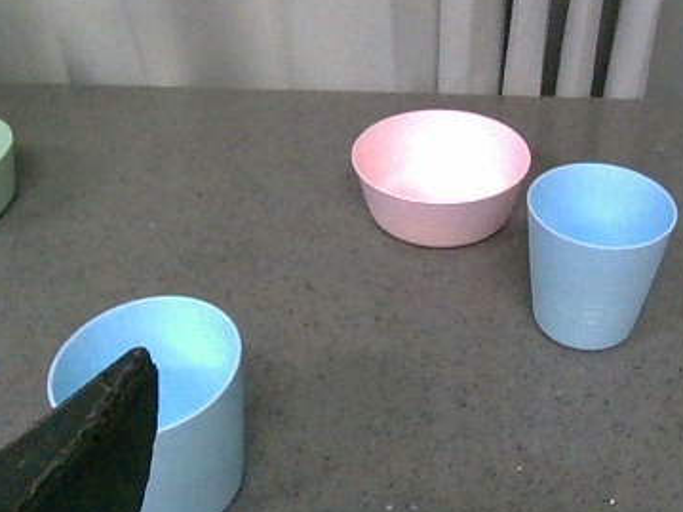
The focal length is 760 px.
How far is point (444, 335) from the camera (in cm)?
43.1
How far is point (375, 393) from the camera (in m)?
0.40
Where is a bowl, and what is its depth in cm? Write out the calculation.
Pixel: (440, 172)
Edge pixels: (360, 177), (524, 177)
Apparent span = 524 - 360 = 164 px
Physical span ≈ 11.1 cm
Depth = focal length · physical span / apparent span = 760 · 11.1 / 164 = 51.4 cm
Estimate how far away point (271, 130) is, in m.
0.64
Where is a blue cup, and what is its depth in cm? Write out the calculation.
Pixel: (602, 219)
Edge pixels: (602, 164), (602, 349)
Apparent span = 349 - 164 = 185 px
Physical span ≈ 10.3 cm
Depth = focal length · physical span / apparent span = 760 · 10.3 / 185 = 42.3 cm
